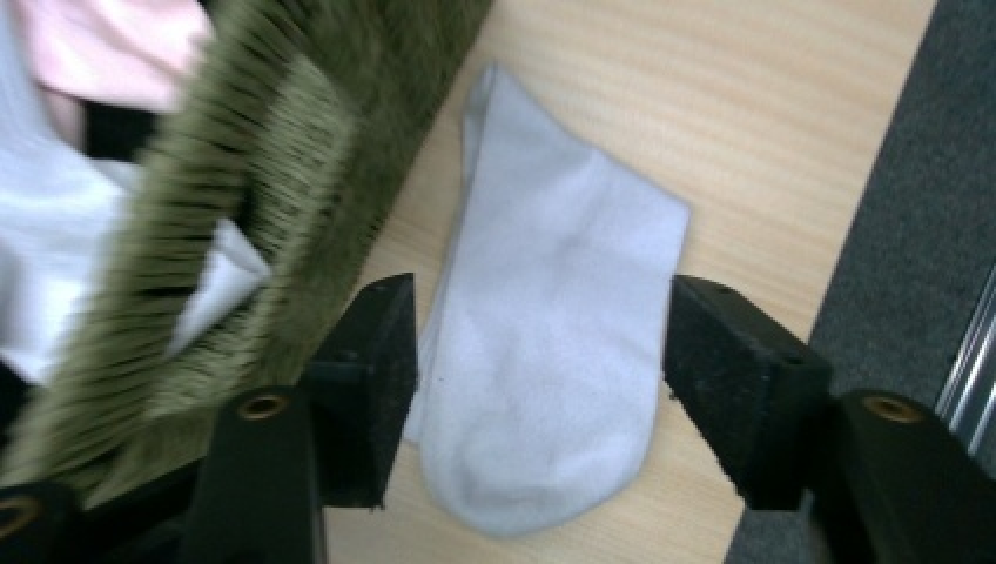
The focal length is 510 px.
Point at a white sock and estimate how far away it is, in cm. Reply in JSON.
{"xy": [541, 346], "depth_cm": 19.4}
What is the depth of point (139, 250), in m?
0.077
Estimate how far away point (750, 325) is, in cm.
7.8
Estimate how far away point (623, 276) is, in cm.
19.5
